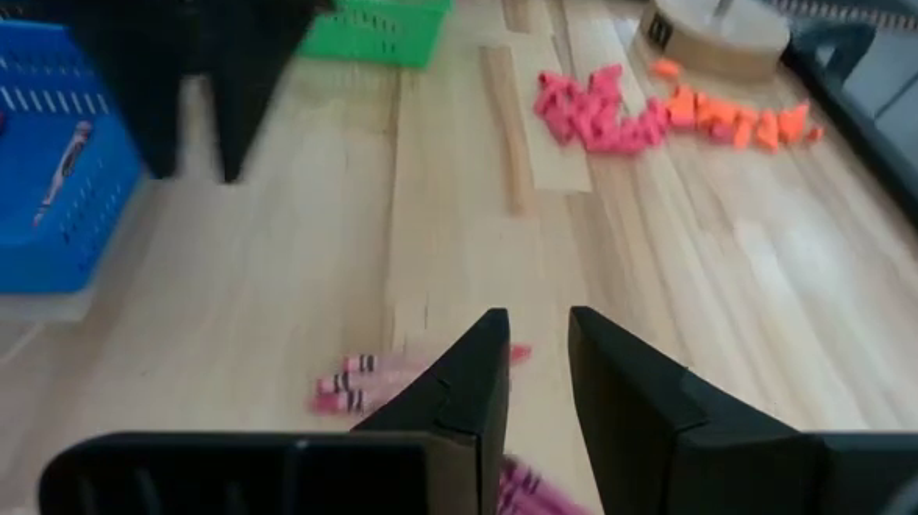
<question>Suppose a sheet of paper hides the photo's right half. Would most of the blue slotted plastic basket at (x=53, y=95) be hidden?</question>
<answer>no</answer>
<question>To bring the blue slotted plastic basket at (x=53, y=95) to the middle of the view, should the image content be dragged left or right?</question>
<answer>right</answer>
